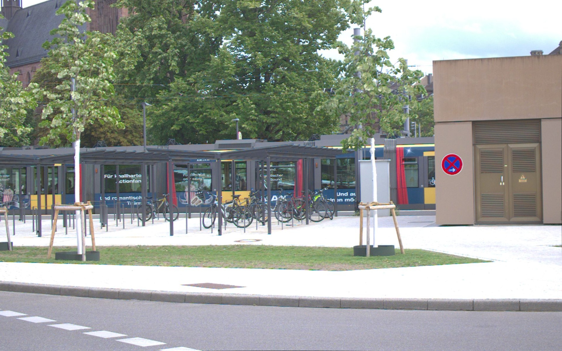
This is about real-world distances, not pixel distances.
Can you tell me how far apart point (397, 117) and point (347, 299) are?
9715 millimetres

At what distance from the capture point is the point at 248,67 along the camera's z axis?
73193mm

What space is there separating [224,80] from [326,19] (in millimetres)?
9124

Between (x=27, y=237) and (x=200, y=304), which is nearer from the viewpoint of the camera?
(x=200, y=304)

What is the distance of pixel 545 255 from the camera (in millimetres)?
19023

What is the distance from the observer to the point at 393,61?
70.8ft

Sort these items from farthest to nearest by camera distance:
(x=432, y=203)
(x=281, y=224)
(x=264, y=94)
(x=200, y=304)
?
(x=264, y=94) → (x=432, y=203) → (x=281, y=224) → (x=200, y=304)

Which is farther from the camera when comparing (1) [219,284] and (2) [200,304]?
(1) [219,284]

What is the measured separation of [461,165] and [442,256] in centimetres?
772

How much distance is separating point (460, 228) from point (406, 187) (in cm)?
1393

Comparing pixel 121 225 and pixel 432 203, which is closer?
pixel 121 225

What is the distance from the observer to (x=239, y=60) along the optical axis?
7248 cm

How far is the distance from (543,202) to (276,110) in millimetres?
51856

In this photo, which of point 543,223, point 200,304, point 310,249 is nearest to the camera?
point 200,304

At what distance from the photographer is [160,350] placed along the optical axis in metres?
8.59

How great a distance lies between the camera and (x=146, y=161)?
3771 centimetres

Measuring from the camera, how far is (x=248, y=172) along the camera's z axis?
140 ft

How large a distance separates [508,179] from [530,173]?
612 mm

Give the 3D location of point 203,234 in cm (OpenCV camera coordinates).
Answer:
(-224, 184, 2960)

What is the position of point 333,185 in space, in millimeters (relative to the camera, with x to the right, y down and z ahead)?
(1929, 476, 35470)

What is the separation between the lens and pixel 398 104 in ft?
72.6

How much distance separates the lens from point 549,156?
27.2 metres

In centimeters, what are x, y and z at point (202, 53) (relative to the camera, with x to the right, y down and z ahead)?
(-590, -903, 7700)
